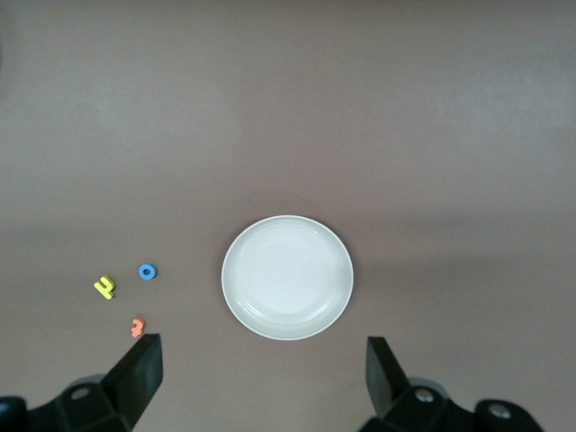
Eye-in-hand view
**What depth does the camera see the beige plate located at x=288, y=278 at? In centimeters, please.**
Roughly 54.4 cm.

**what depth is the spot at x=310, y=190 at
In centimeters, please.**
Roughly 52.5 cm from the viewpoint.

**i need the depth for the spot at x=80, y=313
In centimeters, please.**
Approximately 56.1 cm.

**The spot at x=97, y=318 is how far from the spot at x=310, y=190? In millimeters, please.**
About 402 mm, straight-line.

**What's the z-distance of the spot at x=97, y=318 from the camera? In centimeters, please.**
Close to 56.3 cm.

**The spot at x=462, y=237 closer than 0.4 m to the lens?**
nope

